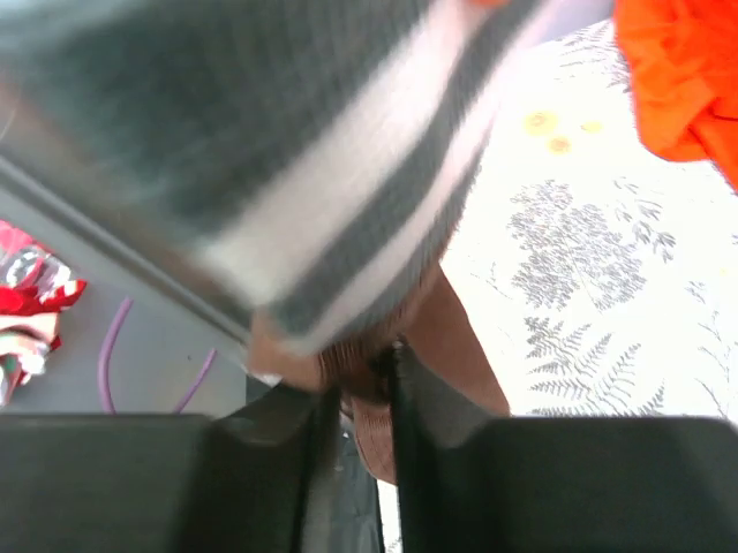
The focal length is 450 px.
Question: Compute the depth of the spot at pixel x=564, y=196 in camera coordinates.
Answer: 42.9 centimetres

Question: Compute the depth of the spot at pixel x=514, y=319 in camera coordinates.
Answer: 39.0 centimetres

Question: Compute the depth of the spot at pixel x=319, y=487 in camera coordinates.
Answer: 7.2 centimetres

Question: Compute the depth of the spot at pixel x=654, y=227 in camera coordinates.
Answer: 38.4 centimetres

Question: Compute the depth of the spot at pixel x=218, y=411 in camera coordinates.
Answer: 45.6 centimetres

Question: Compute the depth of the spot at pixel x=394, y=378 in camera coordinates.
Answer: 10.3 centimetres

